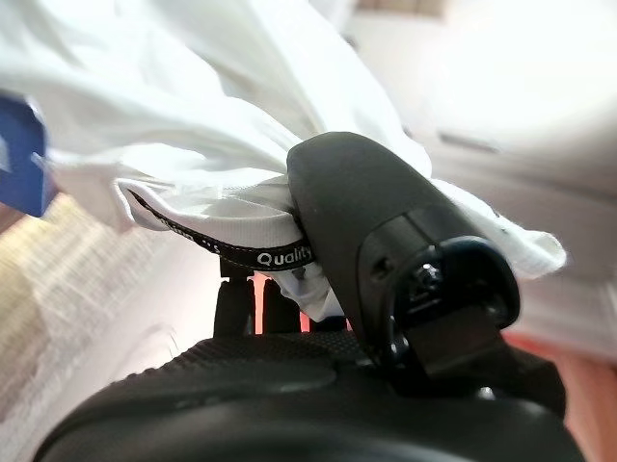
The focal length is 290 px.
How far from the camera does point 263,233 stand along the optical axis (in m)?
0.092

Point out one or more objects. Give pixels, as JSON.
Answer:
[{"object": "white garment", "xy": [194, 126]}]

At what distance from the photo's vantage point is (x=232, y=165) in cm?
11.0

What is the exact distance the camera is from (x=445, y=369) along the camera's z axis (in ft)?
0.155

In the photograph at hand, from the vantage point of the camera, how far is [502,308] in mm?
54
